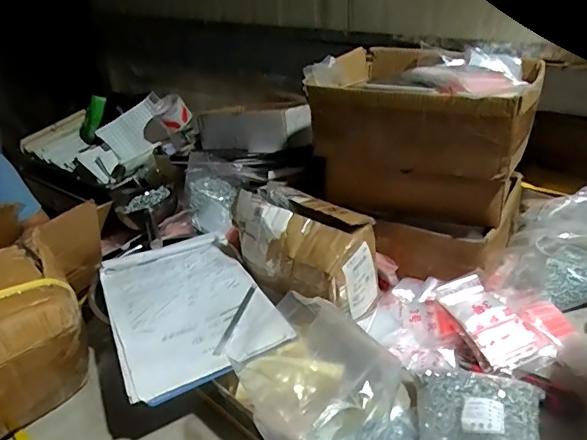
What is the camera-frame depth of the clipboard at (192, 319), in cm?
73.6
